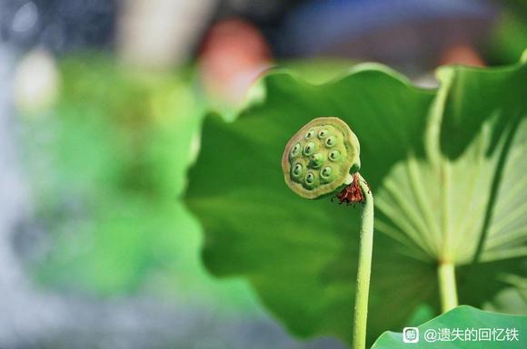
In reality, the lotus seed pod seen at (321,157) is seven centimetres wide.
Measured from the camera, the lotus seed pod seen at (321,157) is one hundred seven centimetres away.
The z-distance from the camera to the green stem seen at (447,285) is one hundred thirty centimetres.
